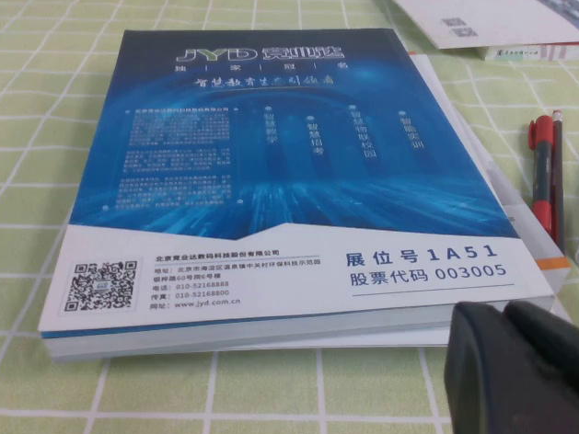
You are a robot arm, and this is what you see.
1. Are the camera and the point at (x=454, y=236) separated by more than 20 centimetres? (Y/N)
Y
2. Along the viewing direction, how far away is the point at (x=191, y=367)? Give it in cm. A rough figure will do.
The camera is 26 centimetres from the point at (x=191, y=367).
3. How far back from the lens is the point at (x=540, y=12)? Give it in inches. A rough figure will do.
Roughly 23 inches.
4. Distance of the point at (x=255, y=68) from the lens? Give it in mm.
It's roughly 393 millimetres from the lens.
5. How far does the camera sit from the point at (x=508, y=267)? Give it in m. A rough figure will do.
Maybe 0.25 metres.
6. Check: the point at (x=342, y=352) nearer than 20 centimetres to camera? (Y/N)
N
